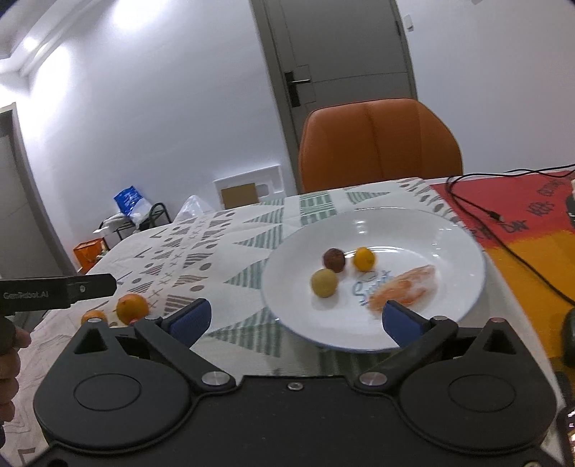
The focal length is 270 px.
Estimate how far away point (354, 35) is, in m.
1.24
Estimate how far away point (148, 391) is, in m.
0.05
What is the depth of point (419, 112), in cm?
66.1
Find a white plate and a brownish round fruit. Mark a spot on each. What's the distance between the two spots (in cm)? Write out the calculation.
White plate: at (406, 239), depth ≈ 27.7 cm
Brownish round fruit: at (334, 258), depth ≈ 26.8 cm
Difference in the image plane ≈ 8.4 cm
Depth difference = 27.7 − 26.8 = 0.9 cm
Total distance = √(difference in the image plane² + depth difference²) = √(8.4² + 0.9²) = 8.4 cm
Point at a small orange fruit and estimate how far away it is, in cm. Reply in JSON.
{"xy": [132, 305], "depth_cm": 26.0}
